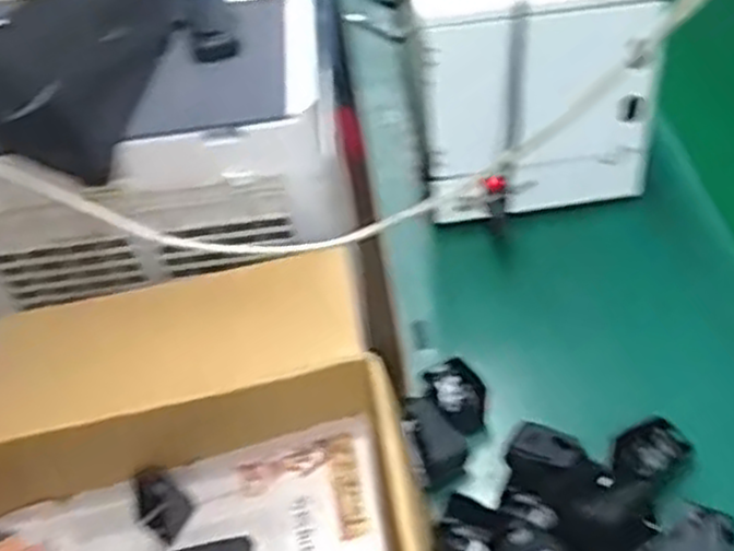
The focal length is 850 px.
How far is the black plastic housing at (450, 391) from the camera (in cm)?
79.9
